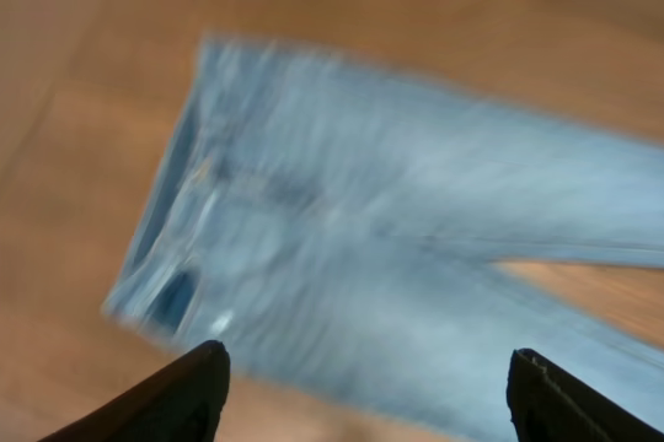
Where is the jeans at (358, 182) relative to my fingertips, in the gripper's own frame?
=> You'd move 1.7cm left, 11.0cm down and 41.7cm forward.
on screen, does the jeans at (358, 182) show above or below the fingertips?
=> In the photo, the jeans at (358, 182) is above the fingertips.
